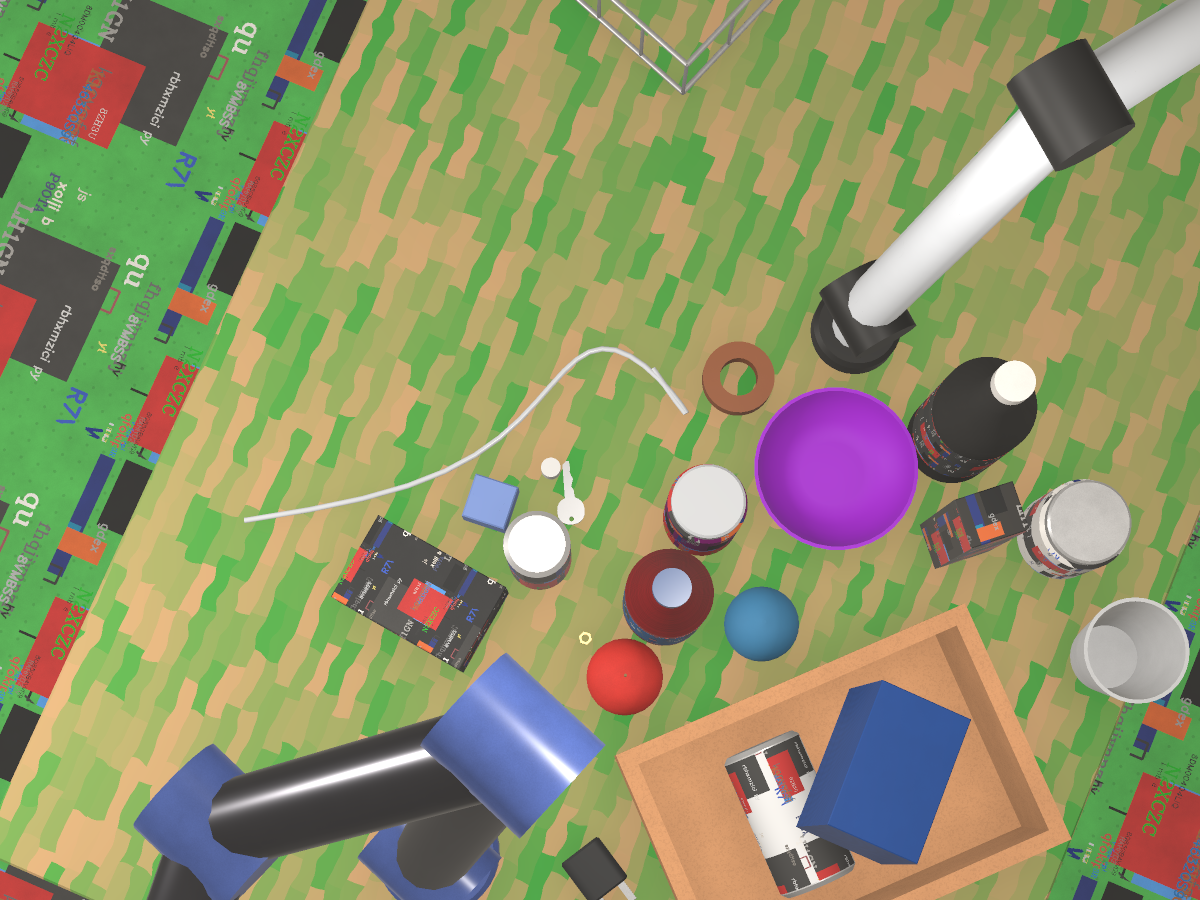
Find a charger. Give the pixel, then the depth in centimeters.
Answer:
(596, 871), 192.6 centimeters

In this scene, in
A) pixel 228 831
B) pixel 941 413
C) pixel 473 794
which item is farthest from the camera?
pixel 941 413

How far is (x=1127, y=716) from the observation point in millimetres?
2660

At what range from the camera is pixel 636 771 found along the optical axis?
72.39 inches

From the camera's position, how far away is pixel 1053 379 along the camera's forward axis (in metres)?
2.00

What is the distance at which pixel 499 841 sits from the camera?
1.95m

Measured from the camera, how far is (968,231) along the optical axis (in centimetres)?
163.9

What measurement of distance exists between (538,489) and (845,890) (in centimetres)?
41.9

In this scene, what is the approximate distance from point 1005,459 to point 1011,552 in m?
0.08

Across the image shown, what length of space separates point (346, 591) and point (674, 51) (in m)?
0.52

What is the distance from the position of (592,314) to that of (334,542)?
292 millimetres

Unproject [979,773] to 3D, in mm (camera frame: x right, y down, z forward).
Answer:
(315, 269, 1956)

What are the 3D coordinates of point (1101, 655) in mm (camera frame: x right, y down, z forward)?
(419, 172, 1969)

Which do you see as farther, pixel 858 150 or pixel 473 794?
pixel 858 150

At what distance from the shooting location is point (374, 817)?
57.57 inches

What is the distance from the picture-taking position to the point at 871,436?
198.6 centimetres

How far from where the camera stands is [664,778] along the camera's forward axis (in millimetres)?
1954

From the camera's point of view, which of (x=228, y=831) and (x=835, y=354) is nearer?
(x=228, y=831)

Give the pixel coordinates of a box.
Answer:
(420,593)
